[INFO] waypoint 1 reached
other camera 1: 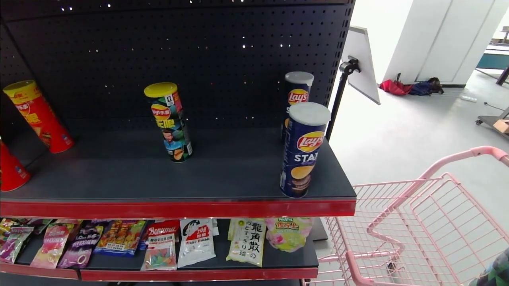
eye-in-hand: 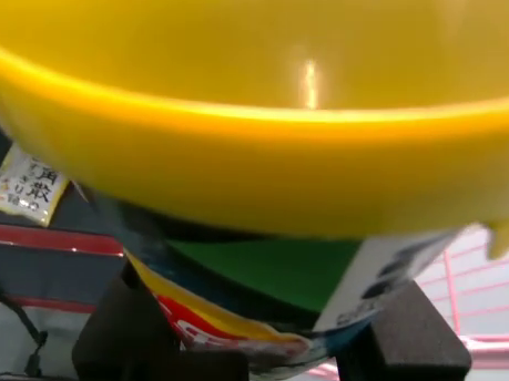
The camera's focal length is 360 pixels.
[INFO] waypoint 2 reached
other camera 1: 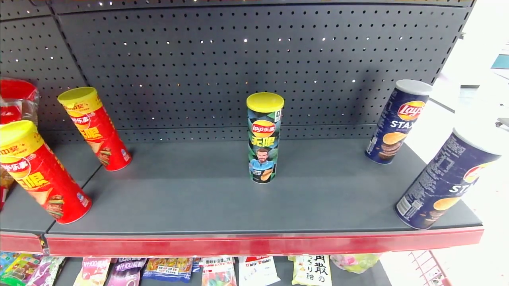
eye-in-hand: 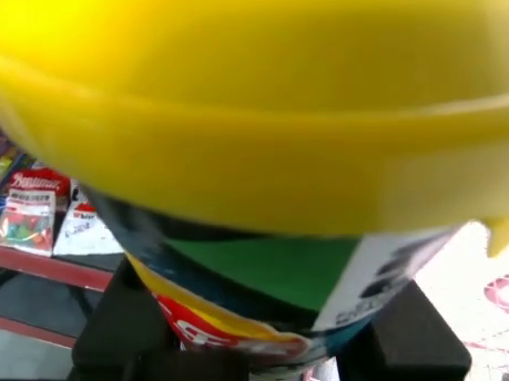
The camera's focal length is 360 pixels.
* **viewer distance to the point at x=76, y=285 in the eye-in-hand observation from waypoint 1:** 970 millimeters
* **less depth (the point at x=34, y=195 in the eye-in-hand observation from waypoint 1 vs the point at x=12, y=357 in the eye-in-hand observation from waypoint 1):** The point at x=34, y=195 in the eye-in-hand observation from waypoint 1
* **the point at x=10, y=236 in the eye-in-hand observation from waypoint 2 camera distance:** 623 millimeters
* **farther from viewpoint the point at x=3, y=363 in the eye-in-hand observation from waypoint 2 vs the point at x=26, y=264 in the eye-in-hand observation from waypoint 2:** The point at x=3, y=363 in the eye-in-hand observation from waypoint 2
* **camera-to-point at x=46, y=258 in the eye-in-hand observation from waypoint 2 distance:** 617 millimeters
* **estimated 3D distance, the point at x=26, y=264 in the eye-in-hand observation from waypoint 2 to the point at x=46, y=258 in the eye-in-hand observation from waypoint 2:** 52 millimeters
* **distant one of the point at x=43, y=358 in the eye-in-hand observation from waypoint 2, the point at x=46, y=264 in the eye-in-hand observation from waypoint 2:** The point at x=43, y=358 in the eye-in-hand observation from waypoint 2
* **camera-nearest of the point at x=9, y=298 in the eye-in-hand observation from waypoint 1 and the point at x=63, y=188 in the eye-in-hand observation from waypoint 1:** The point at x=63, y=188 in the eye-in-hand observation from waypoint 1
